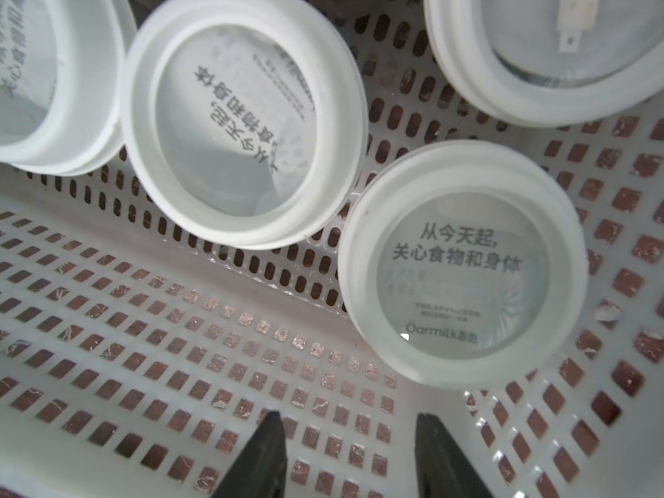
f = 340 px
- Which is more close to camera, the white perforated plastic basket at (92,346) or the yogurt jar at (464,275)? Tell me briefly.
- The yogurt jar, by the look of it.
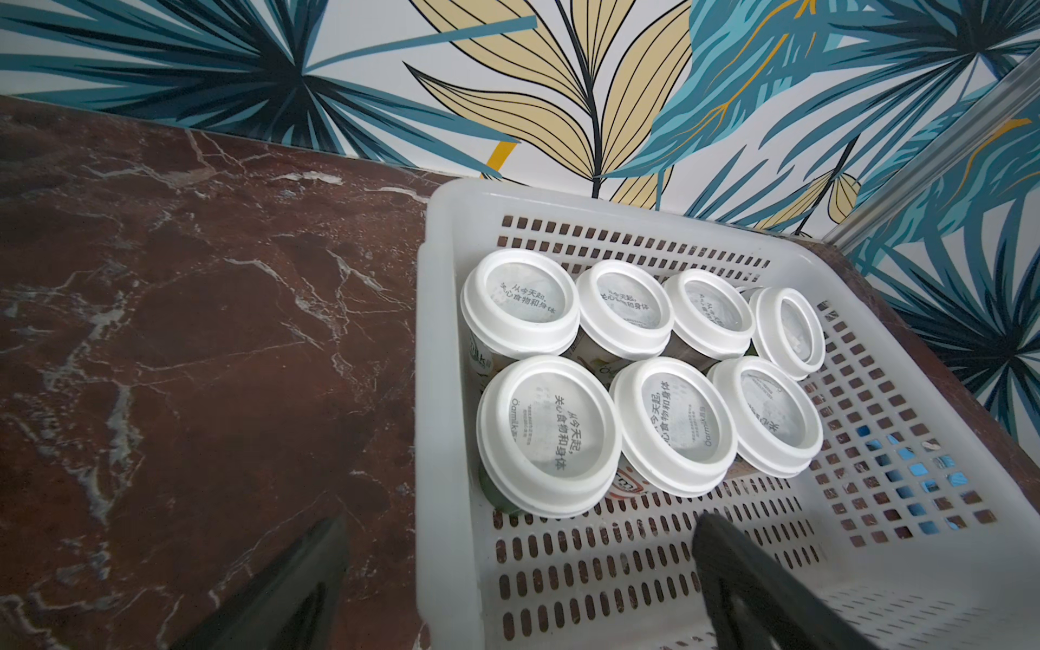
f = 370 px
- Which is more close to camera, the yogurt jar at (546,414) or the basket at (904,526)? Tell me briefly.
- The yogurt jar, by the look of it.
